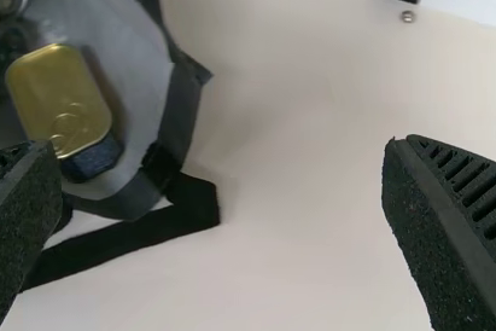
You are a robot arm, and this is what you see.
Query: Estimate the actual length of the tin.
Result: 10.8 centimetres.
Query: To pick up the tin, how wide is it across?
Result: 5.8 centimetres.
Query: How far into the scene is the tin, counting from the camera?
Result: 34.3 centimetres.
Query: The gray bag is how far from the camera?
Result: 32.6 centimetres.
